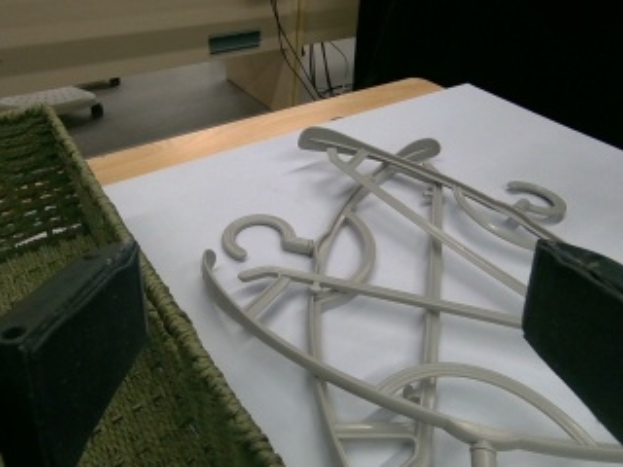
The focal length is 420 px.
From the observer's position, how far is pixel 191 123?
68.46 inches

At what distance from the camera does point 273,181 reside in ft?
1.465

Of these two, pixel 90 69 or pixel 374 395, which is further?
pixel 90 69

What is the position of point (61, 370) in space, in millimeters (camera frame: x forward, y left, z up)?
(62, 38, -21)

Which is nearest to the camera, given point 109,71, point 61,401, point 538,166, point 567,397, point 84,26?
point 61,401

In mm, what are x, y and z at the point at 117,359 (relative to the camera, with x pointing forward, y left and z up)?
(80, 38, -24)

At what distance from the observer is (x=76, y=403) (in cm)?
6.6

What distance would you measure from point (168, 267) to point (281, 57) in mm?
1572

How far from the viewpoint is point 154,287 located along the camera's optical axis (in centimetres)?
17.1

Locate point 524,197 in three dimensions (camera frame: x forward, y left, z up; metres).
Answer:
(0.467, -0.230, 0.039)

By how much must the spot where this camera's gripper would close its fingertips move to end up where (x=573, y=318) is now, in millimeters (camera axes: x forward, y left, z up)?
(-31, -45, -10)

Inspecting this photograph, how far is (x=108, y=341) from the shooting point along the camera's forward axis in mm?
75

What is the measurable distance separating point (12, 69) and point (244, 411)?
1396 mm

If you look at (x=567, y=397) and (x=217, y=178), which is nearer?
(x=567, y=397)

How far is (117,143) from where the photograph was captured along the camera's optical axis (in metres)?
1.576

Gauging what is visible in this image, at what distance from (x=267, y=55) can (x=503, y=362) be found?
5.716 feet

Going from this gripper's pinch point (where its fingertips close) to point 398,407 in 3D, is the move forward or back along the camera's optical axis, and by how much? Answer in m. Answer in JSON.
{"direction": "forward", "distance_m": 0.139}

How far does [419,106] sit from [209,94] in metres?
1.567

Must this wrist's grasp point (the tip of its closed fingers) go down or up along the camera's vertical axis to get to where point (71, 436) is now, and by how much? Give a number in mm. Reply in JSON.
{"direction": "down", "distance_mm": 26}

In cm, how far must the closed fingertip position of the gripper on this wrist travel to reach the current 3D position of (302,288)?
22.8

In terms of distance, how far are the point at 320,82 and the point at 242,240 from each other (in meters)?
1.658

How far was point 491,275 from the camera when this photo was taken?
362mm

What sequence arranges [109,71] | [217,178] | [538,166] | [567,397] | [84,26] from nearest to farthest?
[567,397] → [217,178] → [538,166] → [84,26] → [109,71]

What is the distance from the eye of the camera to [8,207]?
1.010 ft

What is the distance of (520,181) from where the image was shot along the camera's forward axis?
482 mm

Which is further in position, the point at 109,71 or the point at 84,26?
the point at 109,71

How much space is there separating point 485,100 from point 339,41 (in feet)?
4.543
